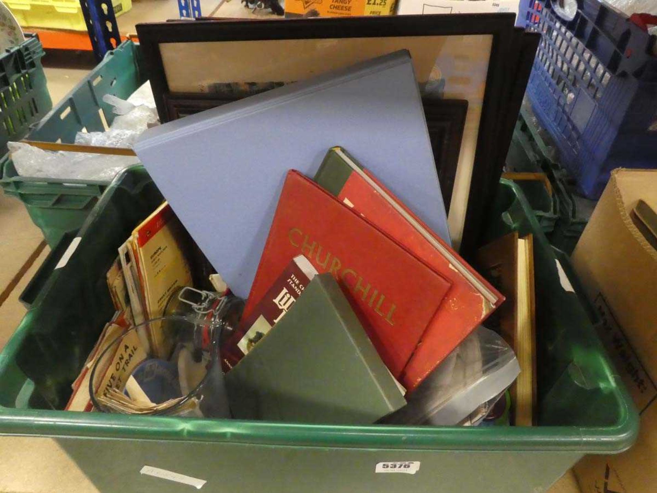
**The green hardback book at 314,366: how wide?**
15.4 cm

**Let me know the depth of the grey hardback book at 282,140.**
69.0 cm

